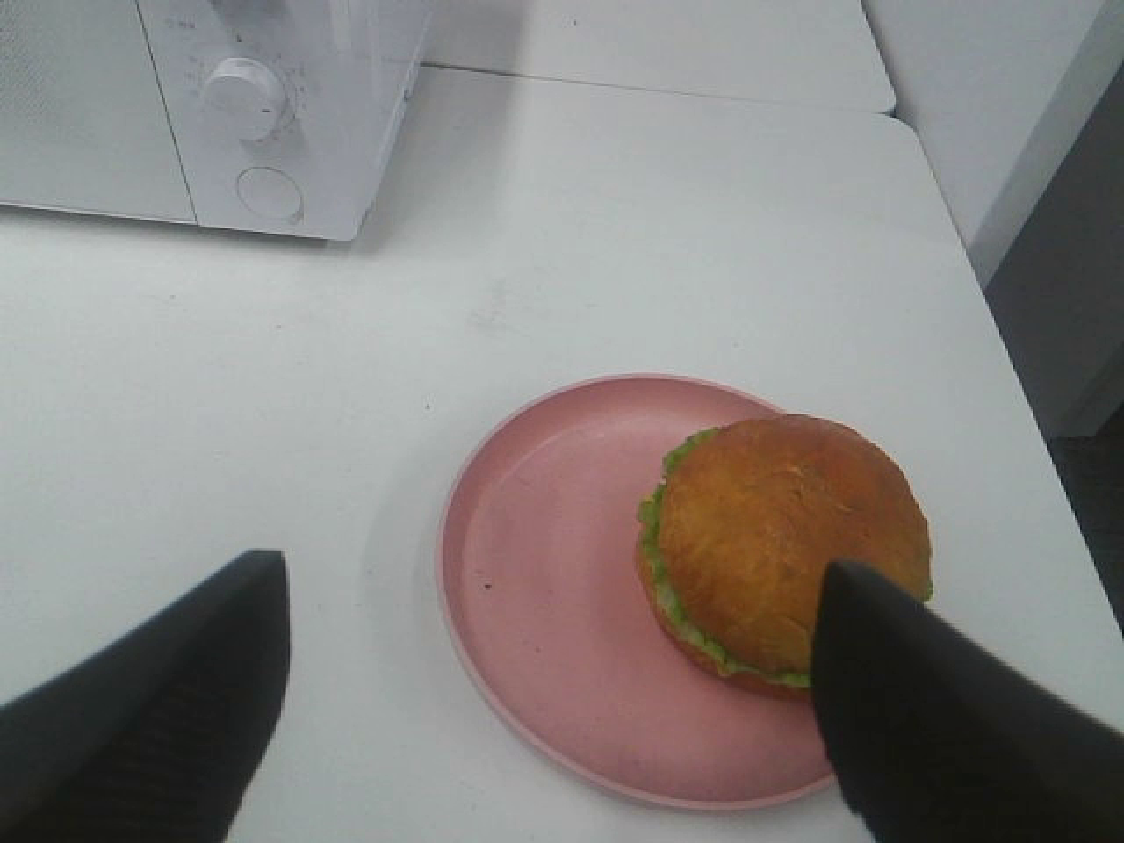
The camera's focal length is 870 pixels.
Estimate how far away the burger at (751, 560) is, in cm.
33.3
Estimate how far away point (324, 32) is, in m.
0.42
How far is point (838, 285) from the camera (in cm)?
54.4
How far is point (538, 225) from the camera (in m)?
0.56
